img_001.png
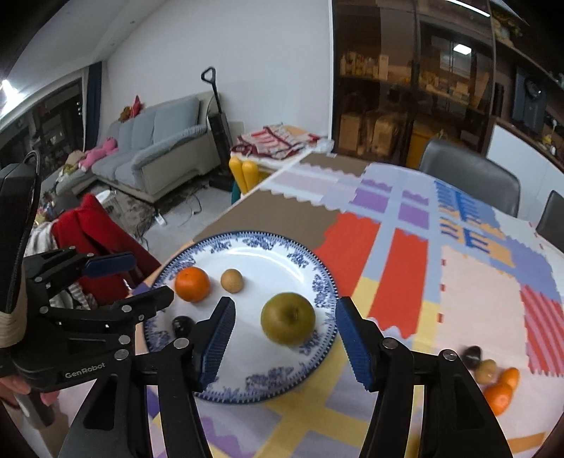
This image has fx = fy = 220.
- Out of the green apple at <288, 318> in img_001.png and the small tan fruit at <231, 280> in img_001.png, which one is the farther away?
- The small tan fruit
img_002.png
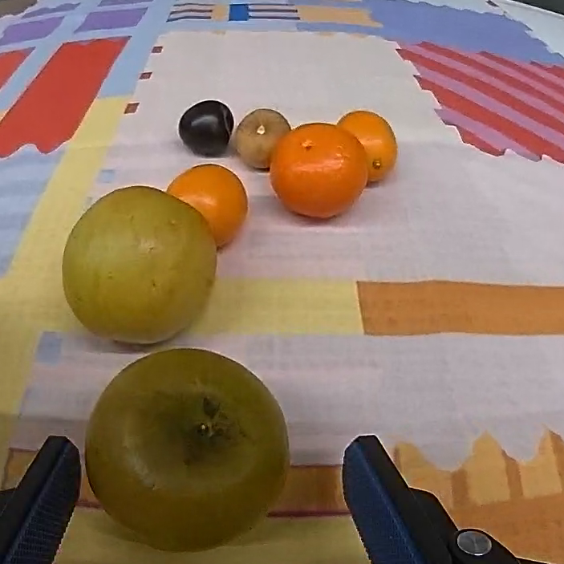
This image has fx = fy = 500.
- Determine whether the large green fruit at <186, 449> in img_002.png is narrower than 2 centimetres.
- No
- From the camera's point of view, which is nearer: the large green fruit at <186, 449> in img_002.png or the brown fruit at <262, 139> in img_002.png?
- The large green fruit
